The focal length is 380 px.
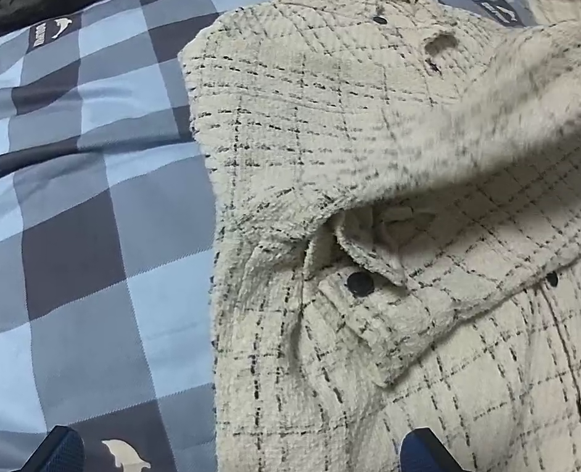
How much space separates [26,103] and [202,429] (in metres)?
0.368

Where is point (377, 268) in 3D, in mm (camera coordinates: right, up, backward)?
(49, -17, -209)

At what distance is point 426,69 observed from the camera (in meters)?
0.337

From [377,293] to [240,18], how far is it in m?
0.294

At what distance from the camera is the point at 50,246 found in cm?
24.1

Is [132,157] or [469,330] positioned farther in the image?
[132,157]

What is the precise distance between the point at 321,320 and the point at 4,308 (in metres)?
0.227

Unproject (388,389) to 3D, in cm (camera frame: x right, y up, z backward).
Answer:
(5.9, -8.6, -20.4)

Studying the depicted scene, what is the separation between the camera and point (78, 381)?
19.9 centimetres

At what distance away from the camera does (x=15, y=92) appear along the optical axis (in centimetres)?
32.6

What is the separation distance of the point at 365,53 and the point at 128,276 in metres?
0.295

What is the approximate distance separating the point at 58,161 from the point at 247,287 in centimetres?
20.4

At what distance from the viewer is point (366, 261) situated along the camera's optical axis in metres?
0.208

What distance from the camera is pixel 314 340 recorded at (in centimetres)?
20.5

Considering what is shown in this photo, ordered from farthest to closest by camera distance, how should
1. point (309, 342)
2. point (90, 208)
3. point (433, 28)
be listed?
1. point (433, 28)
2. point (90, 208)
3. point (309, 342)

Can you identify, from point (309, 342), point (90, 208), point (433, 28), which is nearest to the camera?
point (309, 342)

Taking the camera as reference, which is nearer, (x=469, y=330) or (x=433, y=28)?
(x=469, y=330)

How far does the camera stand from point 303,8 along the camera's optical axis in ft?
1.217

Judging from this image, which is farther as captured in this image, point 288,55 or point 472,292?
point 288,55

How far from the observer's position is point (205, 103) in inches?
10.24

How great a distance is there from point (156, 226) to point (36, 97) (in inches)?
9.42

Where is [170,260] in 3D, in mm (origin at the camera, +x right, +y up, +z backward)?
(-78, -15, -238)

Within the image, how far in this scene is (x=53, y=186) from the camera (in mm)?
266
